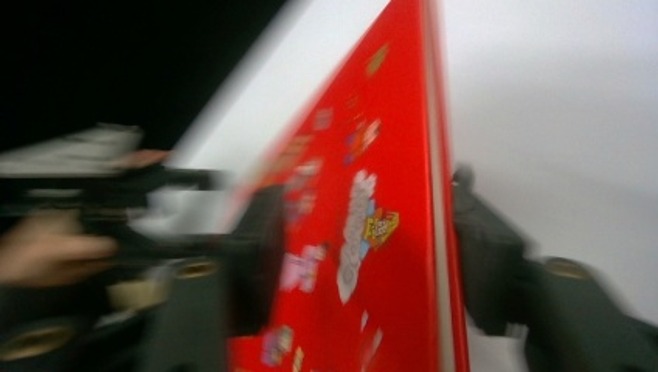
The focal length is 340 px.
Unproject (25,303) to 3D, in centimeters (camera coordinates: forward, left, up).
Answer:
(29.1, 26.3, -10.2)

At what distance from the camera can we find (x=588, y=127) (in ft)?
0.586

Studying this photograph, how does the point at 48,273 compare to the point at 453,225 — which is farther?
the point at 48,273

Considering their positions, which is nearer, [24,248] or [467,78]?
[467,78]

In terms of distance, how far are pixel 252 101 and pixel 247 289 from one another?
0.405 meters

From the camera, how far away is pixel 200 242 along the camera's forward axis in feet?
0.936

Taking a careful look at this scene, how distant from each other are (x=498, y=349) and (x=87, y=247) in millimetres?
292

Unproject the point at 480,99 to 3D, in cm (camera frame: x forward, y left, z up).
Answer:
(22.9, -10.3, 5.9)

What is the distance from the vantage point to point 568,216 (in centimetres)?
16.5

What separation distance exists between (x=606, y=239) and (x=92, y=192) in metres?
0.333

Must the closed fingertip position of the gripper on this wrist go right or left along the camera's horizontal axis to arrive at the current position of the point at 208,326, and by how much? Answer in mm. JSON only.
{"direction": "left", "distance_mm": 28}

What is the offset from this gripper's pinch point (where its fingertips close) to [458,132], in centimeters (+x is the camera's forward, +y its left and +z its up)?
(11.5, -7.9, 4.3)

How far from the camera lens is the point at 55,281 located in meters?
0.291

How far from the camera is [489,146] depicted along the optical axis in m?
0.209

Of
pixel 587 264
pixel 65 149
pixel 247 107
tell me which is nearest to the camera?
pixel 587 264

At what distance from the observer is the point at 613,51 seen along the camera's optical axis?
190 millimetres

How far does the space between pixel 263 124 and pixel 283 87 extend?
0.055 metres

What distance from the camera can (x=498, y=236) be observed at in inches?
2.78

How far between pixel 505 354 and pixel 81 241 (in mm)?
302

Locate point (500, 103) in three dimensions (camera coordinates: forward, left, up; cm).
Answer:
(21.8, -11.2, 5.4)

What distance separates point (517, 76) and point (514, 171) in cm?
7.2

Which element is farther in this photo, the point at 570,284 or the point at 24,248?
the point at 24,248

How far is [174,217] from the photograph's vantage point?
41.3cm

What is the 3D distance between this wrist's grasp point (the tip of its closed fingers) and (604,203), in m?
0.130

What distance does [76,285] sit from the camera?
12.37 inches

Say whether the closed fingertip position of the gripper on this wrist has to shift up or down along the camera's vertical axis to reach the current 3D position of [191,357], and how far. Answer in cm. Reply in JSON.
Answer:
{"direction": "down", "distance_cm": 1.9}

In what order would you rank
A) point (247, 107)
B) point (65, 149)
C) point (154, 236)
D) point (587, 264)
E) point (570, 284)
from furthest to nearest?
point (247, 107) → point (154, 236) → point (65, 149) → point (587, 264) → point (570, 284)
